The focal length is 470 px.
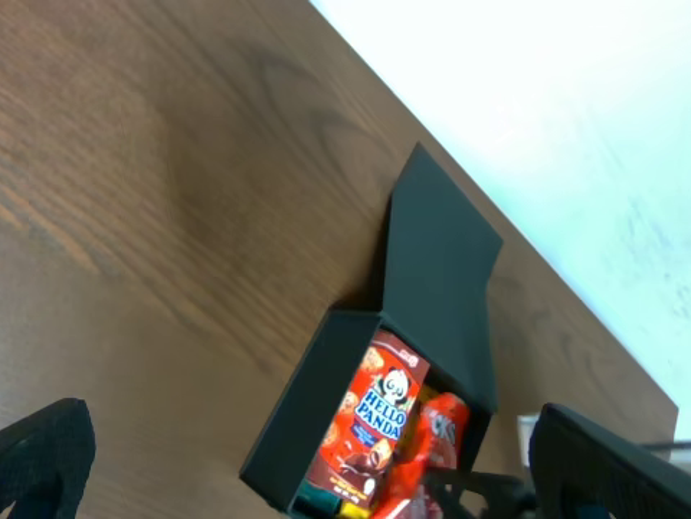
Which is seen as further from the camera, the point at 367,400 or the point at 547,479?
the point at 367,400

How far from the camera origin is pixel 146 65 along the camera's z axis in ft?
1.26

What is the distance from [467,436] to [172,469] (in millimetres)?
303

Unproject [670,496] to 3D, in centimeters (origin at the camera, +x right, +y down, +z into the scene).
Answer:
(4.2, 3.1, 6.4)

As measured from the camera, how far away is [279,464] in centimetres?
39.5

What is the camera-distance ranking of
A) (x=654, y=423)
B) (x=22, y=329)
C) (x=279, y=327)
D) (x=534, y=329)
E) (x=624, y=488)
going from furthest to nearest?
(x=654, y=423)
(x=534, y=329)
(x=279, y=327)
(x=22, y=329)
(x=624, y=488)

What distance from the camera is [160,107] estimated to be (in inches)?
15.42

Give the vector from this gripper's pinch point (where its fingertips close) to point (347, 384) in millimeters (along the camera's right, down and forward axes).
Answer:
(9, 73, 308)

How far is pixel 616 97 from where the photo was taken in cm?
48.7

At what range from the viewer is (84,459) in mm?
90

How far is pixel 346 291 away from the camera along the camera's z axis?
0.51m

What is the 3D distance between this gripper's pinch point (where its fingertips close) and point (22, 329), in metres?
0.32

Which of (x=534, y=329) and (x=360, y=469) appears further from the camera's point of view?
(x=534, y=329)

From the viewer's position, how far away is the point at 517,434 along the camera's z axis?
67.7cm

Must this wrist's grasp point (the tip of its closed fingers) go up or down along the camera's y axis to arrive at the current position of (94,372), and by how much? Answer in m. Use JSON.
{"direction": "down", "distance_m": 0.055}

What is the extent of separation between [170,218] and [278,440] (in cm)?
21.9

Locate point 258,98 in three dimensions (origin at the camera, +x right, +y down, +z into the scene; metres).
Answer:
(-0.086, -0.157, 0.450)

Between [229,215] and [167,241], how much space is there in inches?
2.48

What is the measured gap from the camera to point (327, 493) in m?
0.39

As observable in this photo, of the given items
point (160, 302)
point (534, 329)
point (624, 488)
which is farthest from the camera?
point (534, 329)

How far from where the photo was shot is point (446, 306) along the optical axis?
0.53m

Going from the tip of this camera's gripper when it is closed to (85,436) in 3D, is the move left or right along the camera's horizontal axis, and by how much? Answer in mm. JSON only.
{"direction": "left", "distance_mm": 45}

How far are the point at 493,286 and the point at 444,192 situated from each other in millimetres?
154

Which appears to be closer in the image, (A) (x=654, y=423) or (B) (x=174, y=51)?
(B) (x=174, y=51)

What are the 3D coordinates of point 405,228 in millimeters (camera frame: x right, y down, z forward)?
(65, -35, 530)

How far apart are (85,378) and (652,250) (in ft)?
2.26

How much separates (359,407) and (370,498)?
80mm
